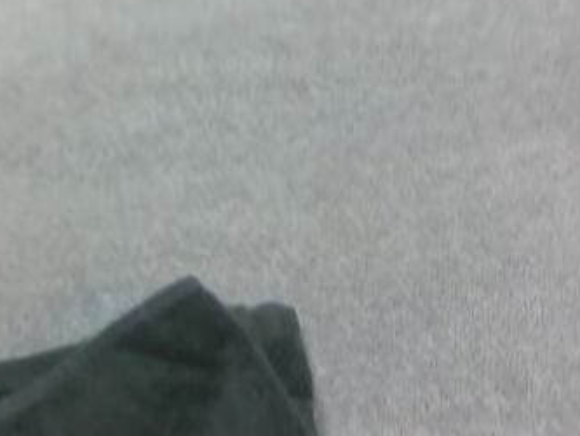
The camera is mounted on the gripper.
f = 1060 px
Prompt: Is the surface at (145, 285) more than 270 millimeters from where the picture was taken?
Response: Yes.

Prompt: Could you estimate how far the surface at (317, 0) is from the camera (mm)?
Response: 587 millimeters.

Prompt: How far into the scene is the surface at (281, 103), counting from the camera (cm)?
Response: 55.7 centimeters.

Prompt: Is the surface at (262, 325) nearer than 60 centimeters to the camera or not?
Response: Yes.

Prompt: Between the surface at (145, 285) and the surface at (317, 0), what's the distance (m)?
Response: 0.190 meters.

